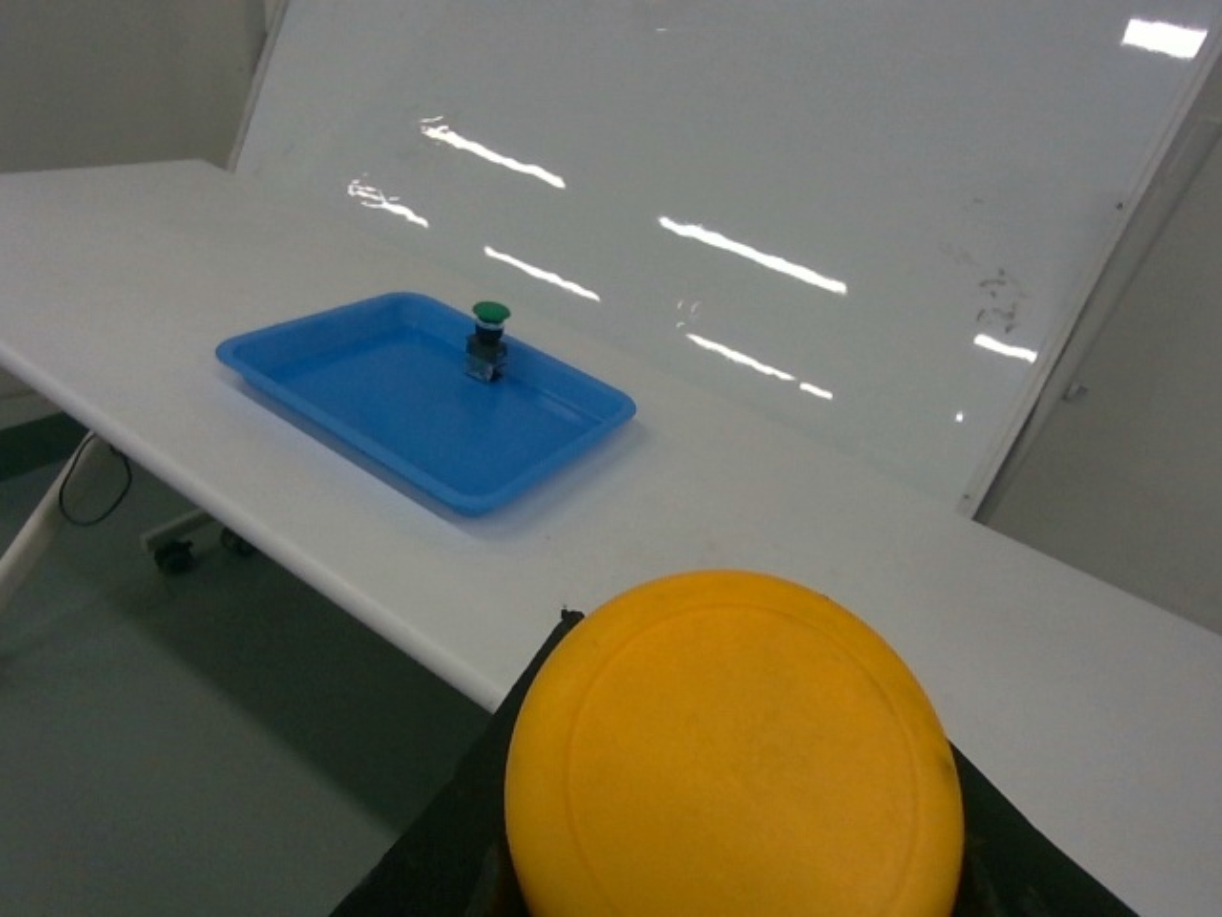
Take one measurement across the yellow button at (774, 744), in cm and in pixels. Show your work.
Physical size ≈ 4.0 cm
Opposite edges: (512, 744), (948, 744)
Size in the image = 948 - 512 = 436 px
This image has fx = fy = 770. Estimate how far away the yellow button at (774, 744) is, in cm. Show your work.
Depth = focal length × physical size / size in the image = 770 × 4.0 / 436 = 7.1 cm
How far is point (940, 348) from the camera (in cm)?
80.9
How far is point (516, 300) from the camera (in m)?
0.978
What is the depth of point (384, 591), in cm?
53.3
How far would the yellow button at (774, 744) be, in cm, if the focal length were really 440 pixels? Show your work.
Depth = focal length × physical size / size in the image = 440 × 4.0 / 436 = 4.0 cm
